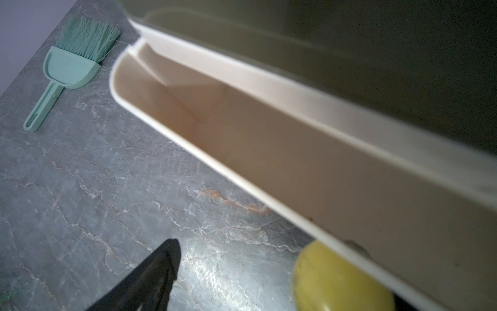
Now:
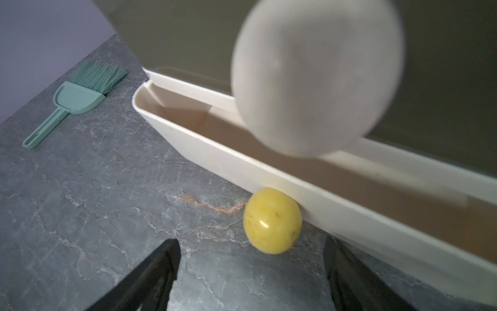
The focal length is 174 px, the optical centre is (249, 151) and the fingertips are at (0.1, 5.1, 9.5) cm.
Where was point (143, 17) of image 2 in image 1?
out of view
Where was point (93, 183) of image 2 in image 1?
[105, 173]
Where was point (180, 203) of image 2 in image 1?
[203, 198]
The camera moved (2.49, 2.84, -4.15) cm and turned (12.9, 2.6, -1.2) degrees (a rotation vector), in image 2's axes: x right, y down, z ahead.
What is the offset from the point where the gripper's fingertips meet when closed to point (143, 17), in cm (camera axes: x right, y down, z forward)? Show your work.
In image 1: out of view, so can't triangulate
Depth by eye ≈ 8.5 cm
Right of the camera ≈ -5.2 cm
Down from the camera ≈ -6.1 cm
Offset = (right, down, depth) - fingertips = (-5.2, -6.1, 8.5) - (0.1, 5.1, 9.5) = (-5.3, -11.2, -1.0) cm
Would closing now pinch that exact spot? no
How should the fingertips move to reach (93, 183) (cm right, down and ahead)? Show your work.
In image 1: (105, 173)
Lens distortion: small
With the camera's turn undone = (105, 173) rotated by (-12.9, -2.6, 1.2) degrees = (82, 213)
Disparity in y = 213 - 183 = 30 px
Pixels from centre = 213 - 151 = 62 px
Depth = (focal length * move down - pixels from centre * move ahead) / disparity = (174 * 2.84 - 62 * (-4.15)) / 30 = (494.16 - (-257.3)) / 30 = 751.46 / 30 = 25.0 cm
Right of the camera ≈ -22.4 cm
Down from the camera ≈ 4.3 cm
Offset = (right, down, depth) - fingertips = (-22.4, 4.3, 25.0) - (0.1, 5.1, 9.5) = (-22.5, -0.8, 15.5) cm
Would closing now pinch that exact spot? no
